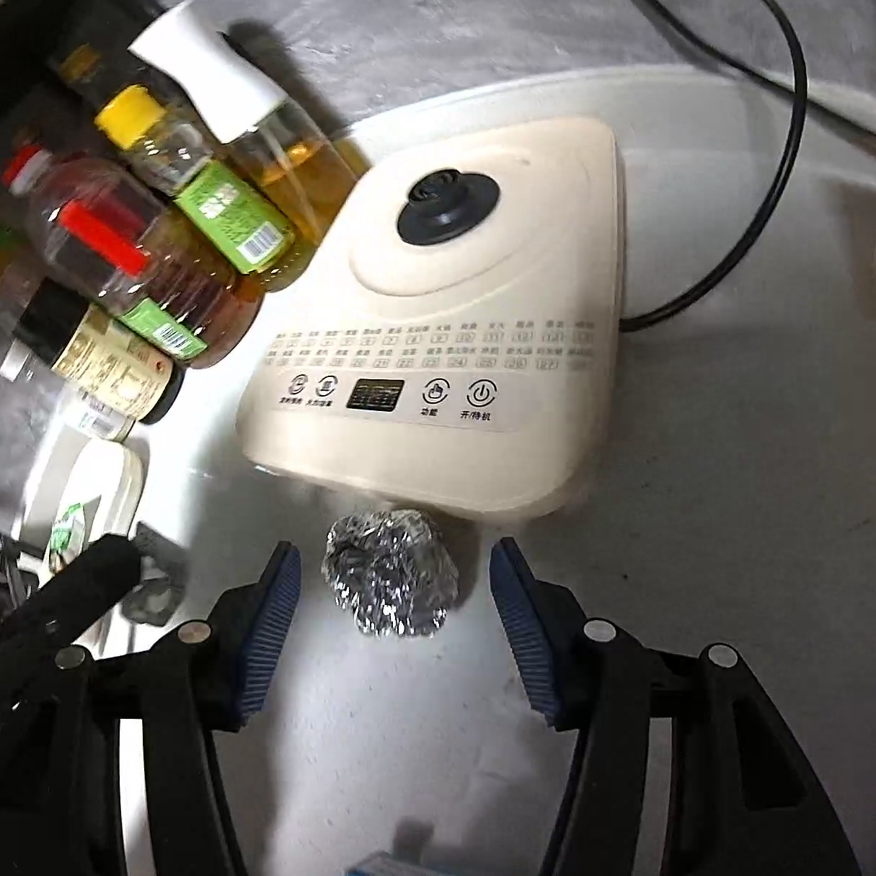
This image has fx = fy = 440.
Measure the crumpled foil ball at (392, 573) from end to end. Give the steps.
True size: about 4.3 cm
Opposite edges: (325, 577), (458, 570)
Size in pixels = sqrt((458 - 325)^2 + (577 - 570)^2) = 133 px
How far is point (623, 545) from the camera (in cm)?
12.8
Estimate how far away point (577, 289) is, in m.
0.145
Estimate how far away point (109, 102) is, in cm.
17.7
